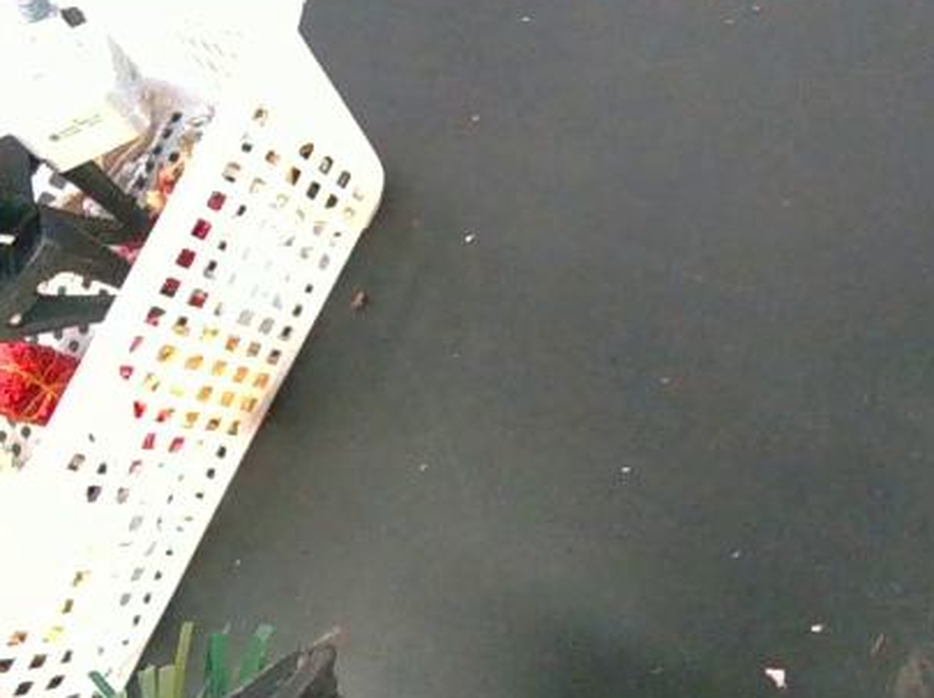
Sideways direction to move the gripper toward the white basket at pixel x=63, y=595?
left

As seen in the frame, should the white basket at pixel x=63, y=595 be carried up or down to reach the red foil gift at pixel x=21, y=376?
up

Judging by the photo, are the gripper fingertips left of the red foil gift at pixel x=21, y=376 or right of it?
right

